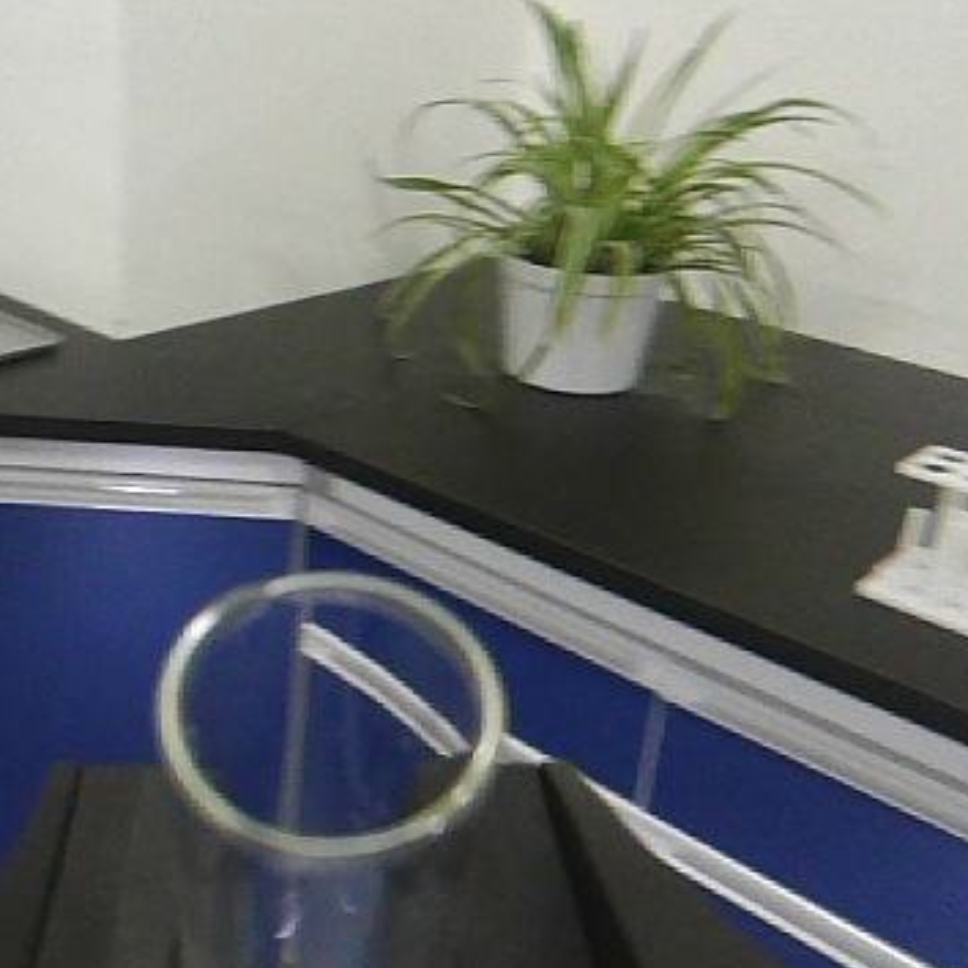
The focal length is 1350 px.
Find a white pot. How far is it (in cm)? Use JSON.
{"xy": [597, 354], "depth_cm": 134.0}
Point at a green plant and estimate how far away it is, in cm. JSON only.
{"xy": [586, 190], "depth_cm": 132.0}
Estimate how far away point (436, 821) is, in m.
0.083
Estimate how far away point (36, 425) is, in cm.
121.9
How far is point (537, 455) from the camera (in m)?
1.204
